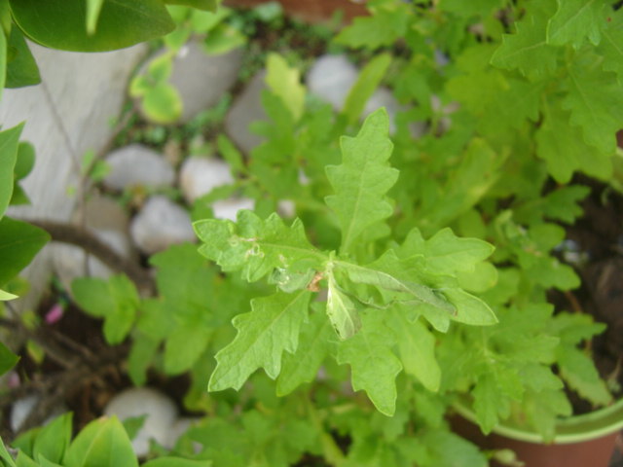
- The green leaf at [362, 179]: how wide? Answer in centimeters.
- 2.5 cm
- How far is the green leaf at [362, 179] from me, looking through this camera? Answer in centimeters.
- 36.9 cm
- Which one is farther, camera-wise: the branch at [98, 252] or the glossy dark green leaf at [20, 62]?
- the branch
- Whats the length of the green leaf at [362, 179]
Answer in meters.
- 0.054 m
